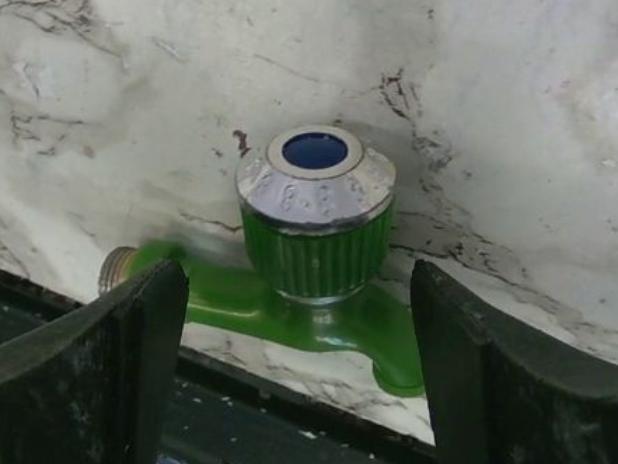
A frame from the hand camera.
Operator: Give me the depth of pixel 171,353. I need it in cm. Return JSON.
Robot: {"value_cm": 13.9}
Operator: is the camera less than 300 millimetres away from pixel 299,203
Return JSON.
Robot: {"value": true}
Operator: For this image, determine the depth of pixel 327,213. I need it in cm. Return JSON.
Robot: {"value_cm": 11.9}
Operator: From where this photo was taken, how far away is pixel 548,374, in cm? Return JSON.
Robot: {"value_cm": 7.3}
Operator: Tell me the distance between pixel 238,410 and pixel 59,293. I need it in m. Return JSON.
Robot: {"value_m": 0.086}
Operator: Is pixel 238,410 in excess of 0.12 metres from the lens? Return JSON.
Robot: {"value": true}
